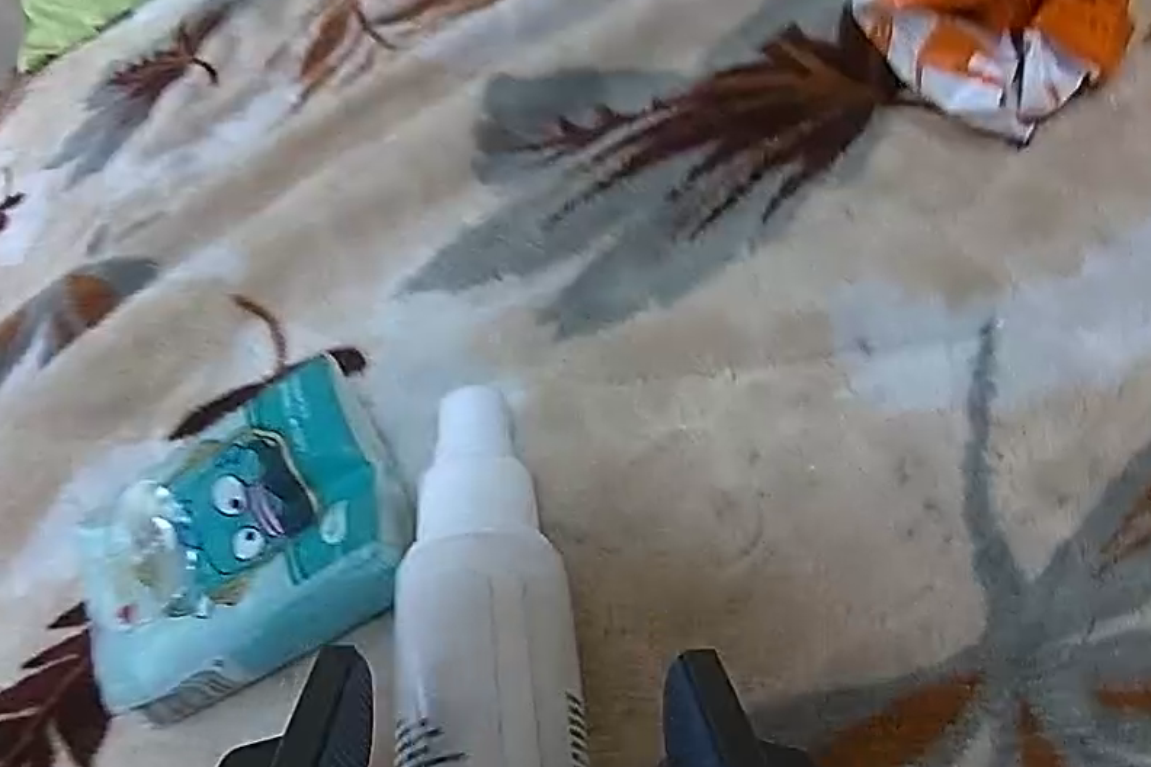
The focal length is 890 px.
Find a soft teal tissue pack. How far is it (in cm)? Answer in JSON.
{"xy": [239, 565], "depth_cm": 17.0}
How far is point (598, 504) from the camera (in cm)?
16.6
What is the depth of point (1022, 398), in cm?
13.9
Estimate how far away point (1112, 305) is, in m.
0.139
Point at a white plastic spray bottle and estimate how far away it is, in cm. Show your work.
Pixel: (486, 667)
Edge pixels: (394, 658), (577, 643)
Span in pixels = sqrt((577 - 394)**2 + (658 - 643)**2) = 184 px
Physical span ~ 2.7 cm
Distance = focal length * physical span / span in pixels = 890 * 2.7 / 184 = 13.1 cm
